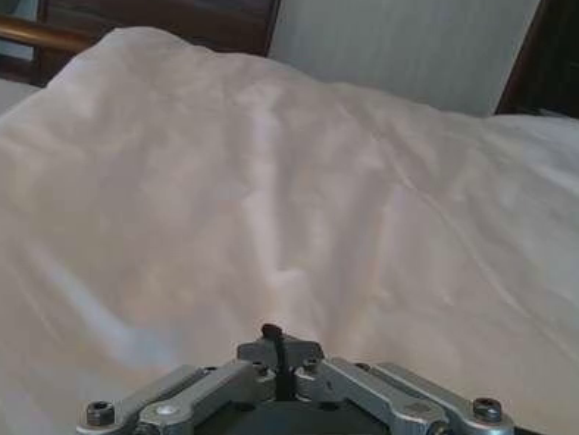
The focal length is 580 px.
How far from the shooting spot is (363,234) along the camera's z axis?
1.766 ft

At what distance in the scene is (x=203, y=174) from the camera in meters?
0.57

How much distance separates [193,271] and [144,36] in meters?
1.02

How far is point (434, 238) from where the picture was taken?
0.57 m

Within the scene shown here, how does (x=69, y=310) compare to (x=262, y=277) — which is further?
(x=262, y=277)

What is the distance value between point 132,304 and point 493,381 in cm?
22.0

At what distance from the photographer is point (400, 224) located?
58.4 centimetres

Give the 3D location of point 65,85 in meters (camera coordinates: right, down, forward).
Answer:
(-0.274, -0.161, 0.690)

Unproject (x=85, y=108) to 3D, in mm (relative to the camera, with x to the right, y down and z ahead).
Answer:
(-218, -117, 607)

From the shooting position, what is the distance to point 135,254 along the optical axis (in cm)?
38.4

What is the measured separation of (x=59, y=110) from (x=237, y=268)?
11.45 inches

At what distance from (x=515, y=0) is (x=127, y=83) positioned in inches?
131.39

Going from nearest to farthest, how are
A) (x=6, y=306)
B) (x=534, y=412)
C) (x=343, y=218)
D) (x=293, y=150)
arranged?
(x=6, y=306), (x=534, y=412), (x=343, y=218), (x=293, y=150)

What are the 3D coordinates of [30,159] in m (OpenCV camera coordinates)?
(-0.199, -0.044, 0.431)

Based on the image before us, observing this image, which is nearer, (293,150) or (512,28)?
(293,150)

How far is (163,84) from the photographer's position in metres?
0.96

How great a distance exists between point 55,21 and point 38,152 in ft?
8.61

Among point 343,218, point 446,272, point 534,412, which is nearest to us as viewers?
point 534,412

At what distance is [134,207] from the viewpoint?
459 mm

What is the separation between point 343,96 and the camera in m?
1.29

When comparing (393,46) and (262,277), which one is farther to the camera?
(393,46)

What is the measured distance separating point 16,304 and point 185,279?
0.424 feet

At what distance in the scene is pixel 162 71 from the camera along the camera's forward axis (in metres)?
1.07
